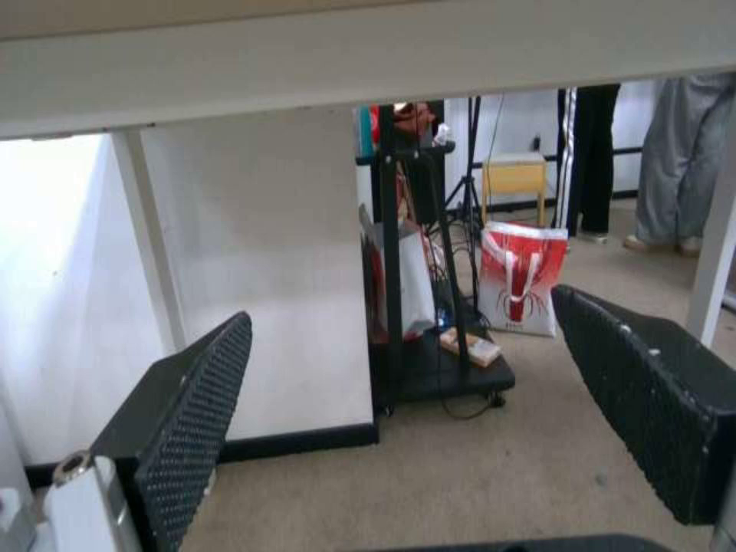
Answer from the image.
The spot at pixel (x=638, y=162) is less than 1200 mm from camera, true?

No.

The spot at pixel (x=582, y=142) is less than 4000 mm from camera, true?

Yes.

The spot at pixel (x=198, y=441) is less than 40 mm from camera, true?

No.

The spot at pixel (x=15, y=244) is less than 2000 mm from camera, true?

Yes.

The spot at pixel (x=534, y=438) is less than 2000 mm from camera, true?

Yes.

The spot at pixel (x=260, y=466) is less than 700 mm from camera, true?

No.

